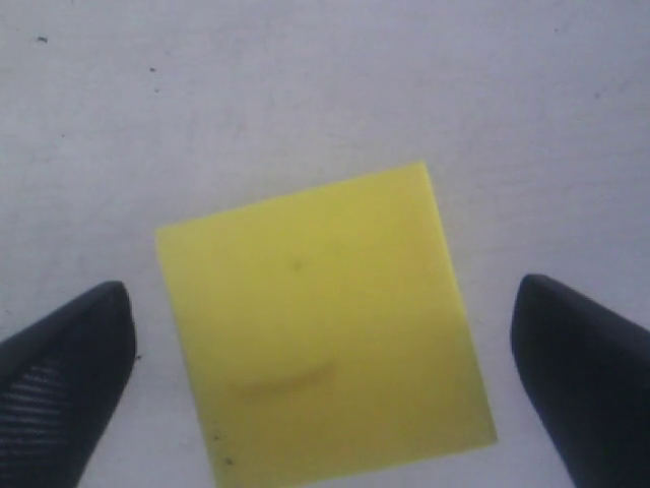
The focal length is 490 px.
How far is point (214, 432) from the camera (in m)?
0.10
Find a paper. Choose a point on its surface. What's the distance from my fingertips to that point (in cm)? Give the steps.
Where the fingertips would meet: pixel (316, 336), depth ~ 12.1 cm
Paper: pixel (317, 304), depth ~ 10.0 cm
Forward = object depth - fingertip depth = 10.0 - 12.1 = -2.1 cm
Right of the fingertips ~ 0.0 cm
Down from the fingertips ~ -1.2 cm
Distance = sqrt(forward**2 + right**2 + down**2) = sqrt((-2.1)**2 + 0.0**2 + (-1.2)**2) = 2.4 cm
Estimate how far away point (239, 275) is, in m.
0.10
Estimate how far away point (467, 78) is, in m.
0.16
